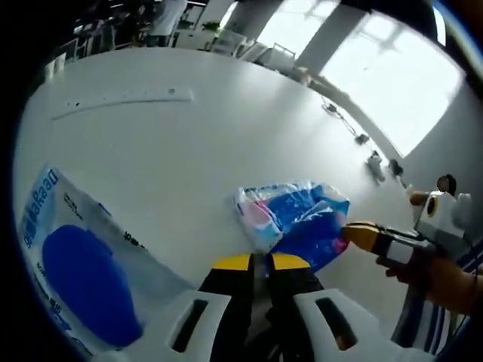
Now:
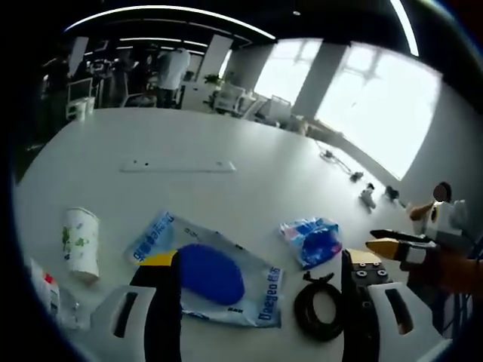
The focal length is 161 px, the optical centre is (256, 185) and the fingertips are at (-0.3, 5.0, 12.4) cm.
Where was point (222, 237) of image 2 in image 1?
[104, 215]
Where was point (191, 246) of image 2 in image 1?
[64, 228]
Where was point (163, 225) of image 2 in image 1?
[44, 192]
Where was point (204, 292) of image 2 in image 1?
[72, 306]
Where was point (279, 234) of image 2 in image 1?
[235, 210]
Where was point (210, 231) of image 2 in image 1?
[93, 203]
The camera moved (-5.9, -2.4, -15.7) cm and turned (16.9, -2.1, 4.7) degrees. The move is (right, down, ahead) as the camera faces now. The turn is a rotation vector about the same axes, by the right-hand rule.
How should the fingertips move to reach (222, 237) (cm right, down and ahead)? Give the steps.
Same point in image 1: (104, 215)
Lens distortion: too large to triangulate
Depth by eye: about 23.0 cm
Right of the camera: about -5.2 cm
Down from the camera: about 7.9 cm
From the fingertips = (right, down, depth) - fingertips = (-5.2, 7.9, 23.0) - (-0.3, 5.0, 12.4) = (-4.9, 2.9, 10.6) cm
Between the fingers? no
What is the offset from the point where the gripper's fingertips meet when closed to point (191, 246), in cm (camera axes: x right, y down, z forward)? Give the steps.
Same point in image 1: (64, 228)
Lens distortion: too large to triangulate
Depth by eye: about 20.1 cm
Right of the camera: about -9.2 cm
Down from the camera: about 8.6 cm
From the fingertips = (right, down, depth) - fingertips = (-9.2, 8.6, 20.1) - (-0.3, 5.0, 12.4) = (-8.9, 3.6, 7.7) cm
Between the fingers? no
